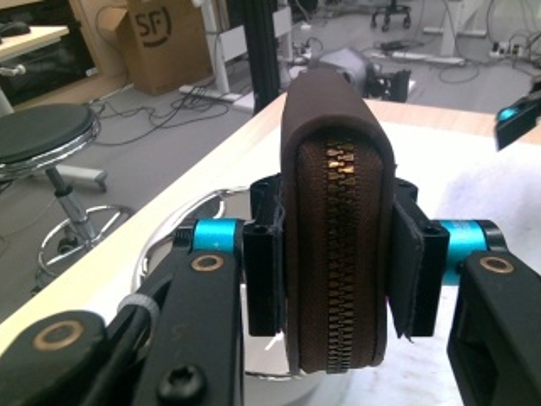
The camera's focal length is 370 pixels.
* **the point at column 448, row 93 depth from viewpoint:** 2255 millimetres
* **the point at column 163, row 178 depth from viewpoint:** 1640 millimetres
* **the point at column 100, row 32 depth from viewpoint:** 2263 millimetres
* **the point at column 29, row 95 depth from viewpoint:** 2077 millimetres
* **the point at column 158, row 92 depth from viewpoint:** 2391 millimetres
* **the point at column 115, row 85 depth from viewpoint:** 2456 millimetres
